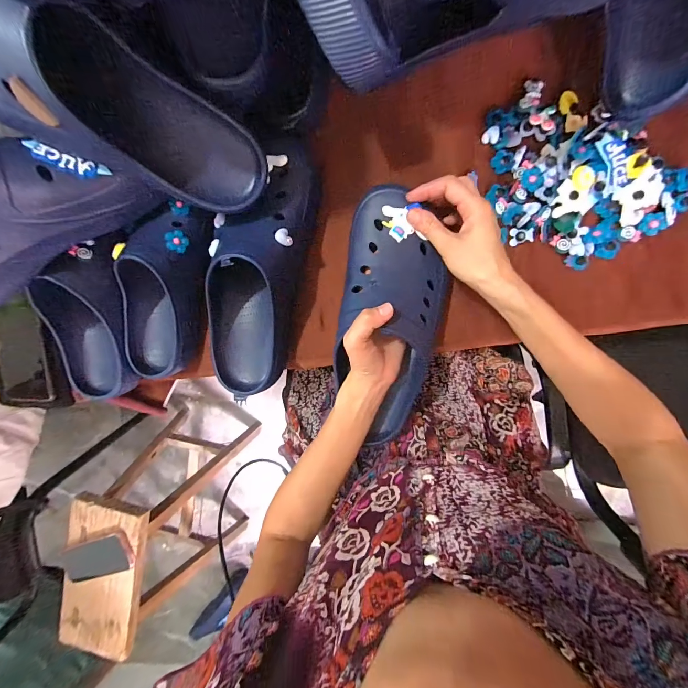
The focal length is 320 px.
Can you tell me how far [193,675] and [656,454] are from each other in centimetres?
41.7

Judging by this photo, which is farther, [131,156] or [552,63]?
[552,63]

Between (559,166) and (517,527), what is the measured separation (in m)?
0.38

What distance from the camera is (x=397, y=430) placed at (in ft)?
1.31

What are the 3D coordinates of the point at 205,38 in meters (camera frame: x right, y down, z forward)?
(-0.119, -0.263, 0.278)

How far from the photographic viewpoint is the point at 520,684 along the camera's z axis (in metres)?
0.17

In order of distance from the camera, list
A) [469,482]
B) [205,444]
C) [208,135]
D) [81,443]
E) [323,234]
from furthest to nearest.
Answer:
[81,443]
[205,444]
[323,234]
[469,482]
[208,135]

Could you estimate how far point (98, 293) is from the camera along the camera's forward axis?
1.317ft

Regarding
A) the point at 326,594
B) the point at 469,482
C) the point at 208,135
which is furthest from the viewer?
the point at 469,482

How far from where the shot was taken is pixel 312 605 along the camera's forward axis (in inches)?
9.25

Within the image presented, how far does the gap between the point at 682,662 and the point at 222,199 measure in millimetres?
464

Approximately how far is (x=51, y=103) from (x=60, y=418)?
51.55 inches

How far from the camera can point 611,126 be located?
0.35 meters

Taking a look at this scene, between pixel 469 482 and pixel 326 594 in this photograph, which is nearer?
pixel 326 594

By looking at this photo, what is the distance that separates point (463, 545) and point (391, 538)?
0.06 metres

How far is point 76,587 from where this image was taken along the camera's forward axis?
2.380ft

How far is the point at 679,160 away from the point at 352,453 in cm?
52.6

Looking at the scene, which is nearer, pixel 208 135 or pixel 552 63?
pixel 208 135

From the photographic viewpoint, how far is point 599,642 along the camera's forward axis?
19.1 cm

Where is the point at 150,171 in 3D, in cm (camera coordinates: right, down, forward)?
(-16.9, -15.1, 28.3)

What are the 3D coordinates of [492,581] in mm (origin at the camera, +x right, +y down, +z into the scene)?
(107, 172, 234)

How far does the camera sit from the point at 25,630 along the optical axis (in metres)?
1.22

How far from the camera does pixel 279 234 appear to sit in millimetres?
345
